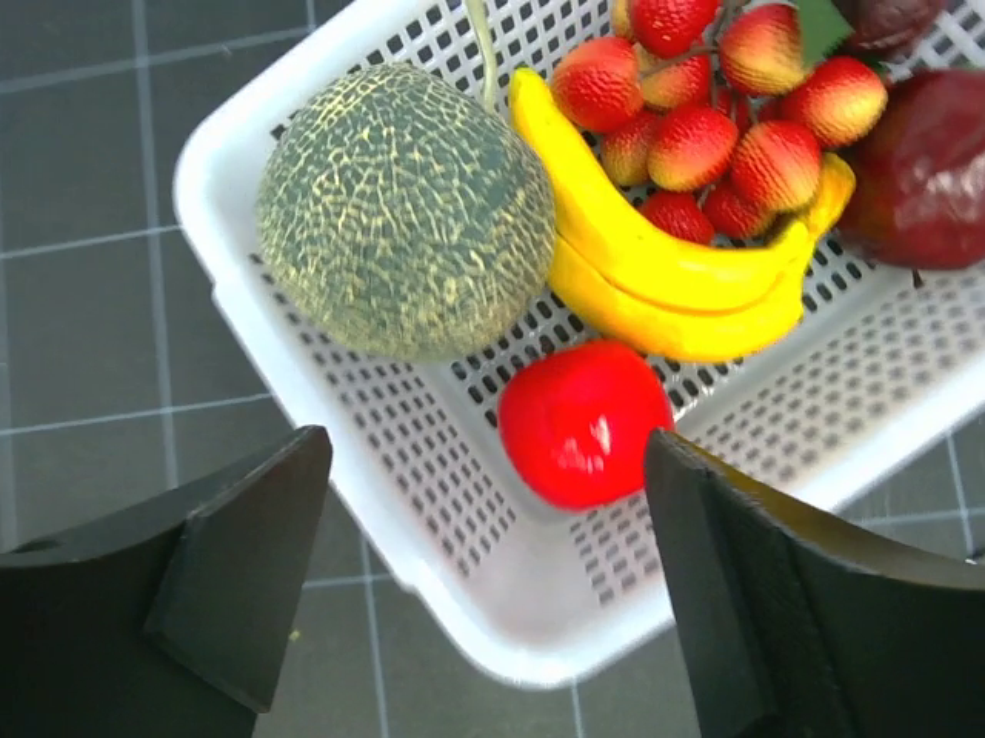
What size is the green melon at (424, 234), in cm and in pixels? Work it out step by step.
Physical size ~ 10.6 cm
Opposite edges: (291, 125), (521, 314)
Size in pixels = sqrt((521 - 291)**2 + (314 - 125)**2) = 298 px
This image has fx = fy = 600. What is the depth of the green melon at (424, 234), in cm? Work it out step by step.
Depth = focal length * physical size / size in pixels = 600 * 10.6 / 298 = 21.3 cm
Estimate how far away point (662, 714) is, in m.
0.31
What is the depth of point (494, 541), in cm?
26.6
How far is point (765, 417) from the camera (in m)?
0.27
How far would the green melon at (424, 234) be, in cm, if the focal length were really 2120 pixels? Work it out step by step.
Depth = focal length * physical size / size in pixels = 2120 * 10.6 / 298 = 75.4 cm
